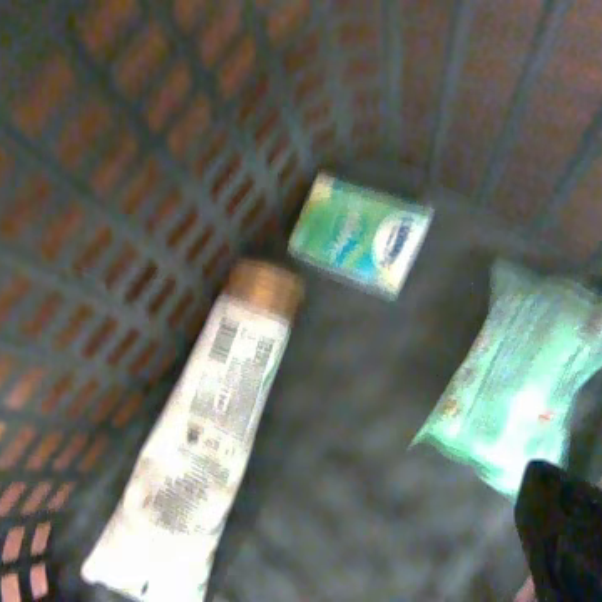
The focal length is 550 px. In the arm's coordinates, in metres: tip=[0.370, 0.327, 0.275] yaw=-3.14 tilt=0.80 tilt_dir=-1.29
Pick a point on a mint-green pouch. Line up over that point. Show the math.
Mint-green pouch: pixel (559, 331)
Going straight down, the gripper lands at: (366, 479)
Gap right in the image: about 0.108 m
Gap up in the image: about 0.076 m
Image right, in the arm's axes = (cos(yaw), sin(yaw)) = (cos(-3.14), sin(-3.14)) = (-1.000, -0.002)
Image up, in the arm's axes = (-sin(yaw), cos(yaw)) = (0.002, -1.000)
Move = gap right * image right + gap up * image up = 0.108 * (-1.000, -0.002) + 0.076 * (0.002, -1.000) = (-0.108, -0.076) m
Target = tip + move = (0.370, 0.327) + (-0.108, -0.076) = (0.262, 0.251) m
Length of the move = sqrt((-0.108)^2 + (-0.076)^2) = 0.132 m
Already lined up (within 0.02 m)? 0.132 >= 0.02, so no
